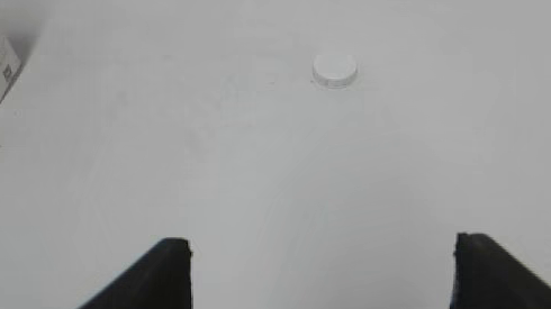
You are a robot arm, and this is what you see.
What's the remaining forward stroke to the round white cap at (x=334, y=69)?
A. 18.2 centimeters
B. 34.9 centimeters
B
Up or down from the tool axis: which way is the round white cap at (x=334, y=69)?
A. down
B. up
A
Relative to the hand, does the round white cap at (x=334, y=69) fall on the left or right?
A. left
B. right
B
